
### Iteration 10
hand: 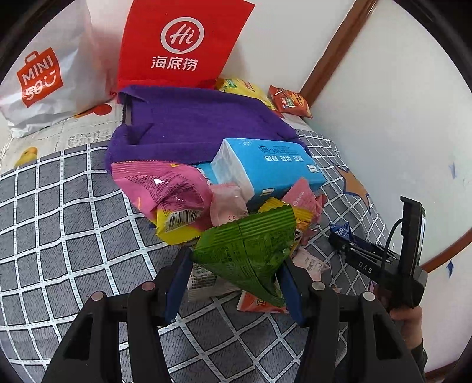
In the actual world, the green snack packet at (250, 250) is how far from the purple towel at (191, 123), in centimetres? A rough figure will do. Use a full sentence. Measured point to point, the green snack packet at (250, 250) and the purple towel at (191, 123) are 28 cm apart.

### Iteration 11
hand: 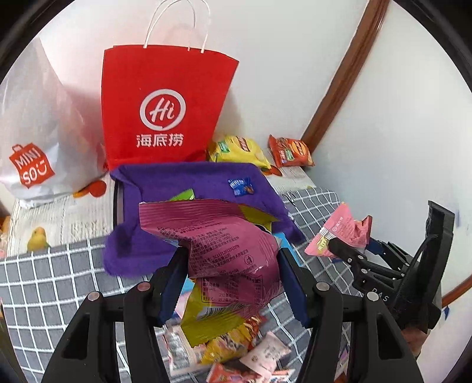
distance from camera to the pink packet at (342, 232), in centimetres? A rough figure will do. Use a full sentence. Seen from the camera, the pink packet at (342, 232) lies at a depth of 19 cm.
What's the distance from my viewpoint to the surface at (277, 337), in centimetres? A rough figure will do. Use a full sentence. The surface at (277, 337) sits 23 cm from the camera.
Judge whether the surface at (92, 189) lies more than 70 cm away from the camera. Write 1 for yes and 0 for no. 0
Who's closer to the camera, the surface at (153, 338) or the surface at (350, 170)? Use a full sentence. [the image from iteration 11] Of the surface at (153, 338) and the surface at (350, 170), the shallower in depth is the surface at (153, 338).

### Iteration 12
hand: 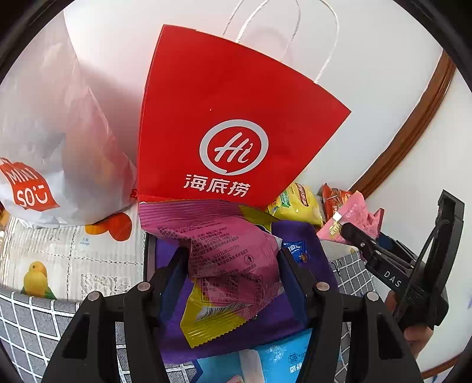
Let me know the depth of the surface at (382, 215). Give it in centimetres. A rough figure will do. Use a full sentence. Seen from the camera, the surface at (382, 215) lies at a depth of 18 cm.
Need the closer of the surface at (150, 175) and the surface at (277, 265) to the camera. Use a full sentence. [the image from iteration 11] Comparing the surface at (150, 175) and the surface at (277, 265), the smaller distance from the camera belongs to the surface at (277, 265).
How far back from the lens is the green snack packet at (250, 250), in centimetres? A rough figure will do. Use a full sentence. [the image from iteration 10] The z-distance from the camera to the green snack packet at (250, 250) is 9 cm.
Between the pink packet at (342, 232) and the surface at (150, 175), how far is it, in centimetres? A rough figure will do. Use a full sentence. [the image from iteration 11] Going straight from the surface at (150, 175) to the pink packet at (342, 232) covers 36 cm.
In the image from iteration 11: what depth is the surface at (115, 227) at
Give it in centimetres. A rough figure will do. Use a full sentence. The distance from the camera to the surface at (115, 227) comes out to 24 cm.
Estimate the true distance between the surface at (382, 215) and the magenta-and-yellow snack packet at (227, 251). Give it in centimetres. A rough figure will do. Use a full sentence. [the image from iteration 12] The vector from the surface at (382, 215) to the magenta-and-yellow snack packet at (227, 251) has a length of 22 cm.
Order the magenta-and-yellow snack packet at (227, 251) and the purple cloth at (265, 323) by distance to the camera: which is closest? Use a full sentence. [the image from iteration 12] The nearer to the camera, of the magenta-and-yellow snack packet at (227, 251) and the purple cloth at (265, 323), is the magenta-and-yellow snack packet.
